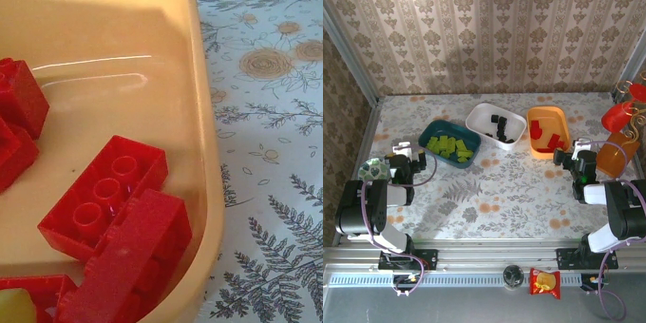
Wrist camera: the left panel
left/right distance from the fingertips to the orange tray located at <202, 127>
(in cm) 0.5 cm to the left
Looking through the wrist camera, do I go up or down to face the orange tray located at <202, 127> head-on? Up
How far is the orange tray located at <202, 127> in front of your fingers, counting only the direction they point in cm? About 6.9 cm
